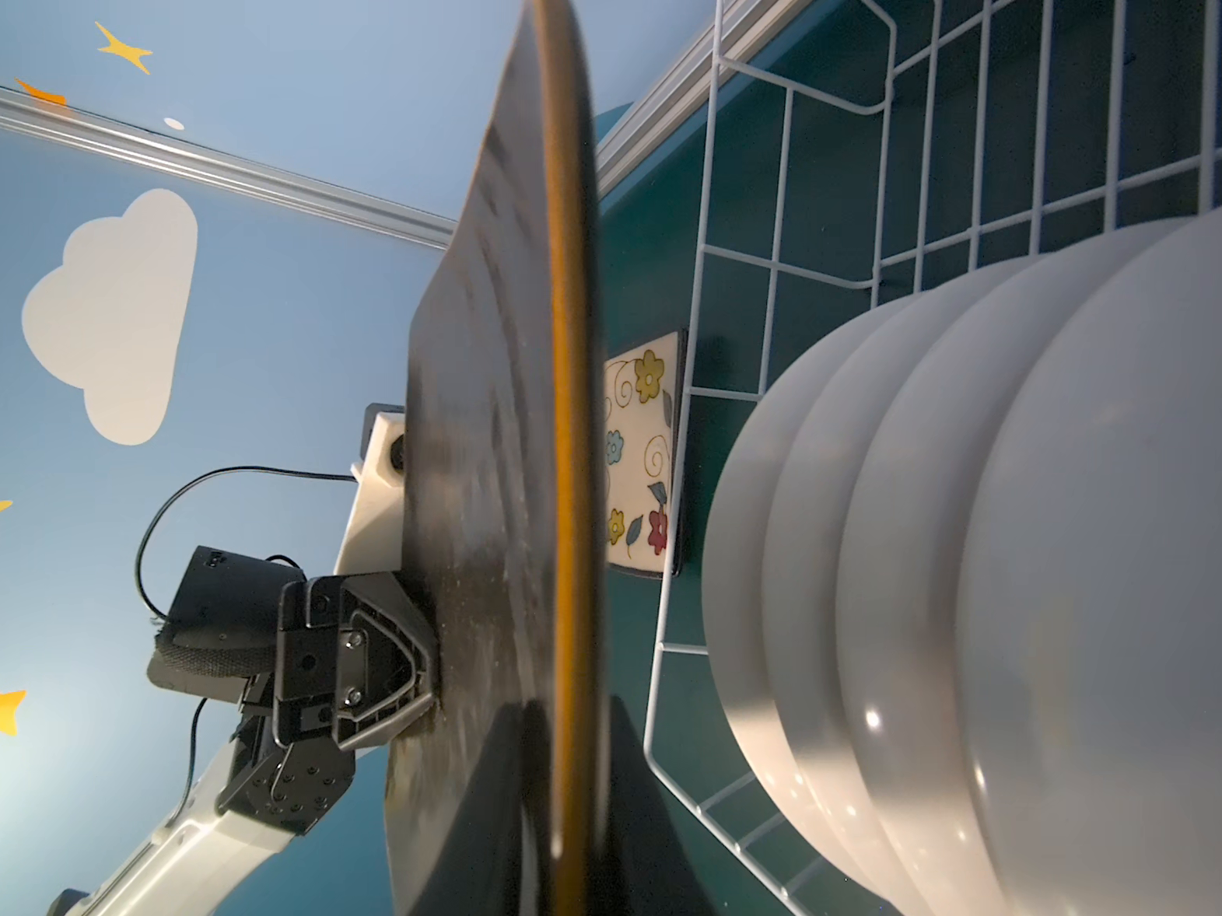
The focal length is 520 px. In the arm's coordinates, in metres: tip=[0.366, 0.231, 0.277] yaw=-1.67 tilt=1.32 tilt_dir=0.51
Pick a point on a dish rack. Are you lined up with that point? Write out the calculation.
Dish rack: pixel (1162, 138)
Where the gripper would land, going straight down: (861, 713)
Error right in the picture ≈ 0.073 m
Error up in the picture ≈ 0.191 m
Picture right, in the arm's axes = (cos(yaw), sin(yaw)) = (cos(-1.67), sin(-1.67)) = (-0.099, -0.995)
Picture up, in the arm's axes = (-sin(yaw), cos(yaw)) = (0.995, -0.099)
Move = error right × picture right + error up × picture up = 0.073 × (-0.099, -0.995) + 0.191 × (0.995, -0.099) = (0.183, -0.092) m
Goal = tip + move = (0.366, 0.231) + (0.183, -0.092) = (0.549, 0.139) m
Distance to move = √(0.183² + (-0.092)²) = 0.205 m
Lined up (within 0.02 m)? 0.205 ≥ 0.02, so no
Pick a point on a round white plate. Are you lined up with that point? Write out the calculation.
Round white plate: pixel (1126, 555)
Where the gripper would land, going straight down: (861, 713)
Error right in the picture ≈ 0.055 m
Error up in the picture ≈ 0.026 m
Picture right, in the arm's axes = (cos(yaw), sin(yaw)) = (cos(-1.67), sin(-1.67)) = (-0.099, -0.995)
Picture up, in the arm's axes = (-sin(yaw), cos(yaw)) = (0.995, -0.099)
Move = error right × picture right + error up × picture up = 0.055 × (-0.099, -0.995) + 0.026 × (0.995, -0.099) = (0.020, -0.057) m
Goal = tip + move = (0.366, 0.231) + (0.020, -0.057) = (0.386, 0.174) m
Distance to move = √(0.020² + (-0.057)²) = 0.060 m
Lined up (within 0.02 m)? 0.060 ≥ 0.02, so no
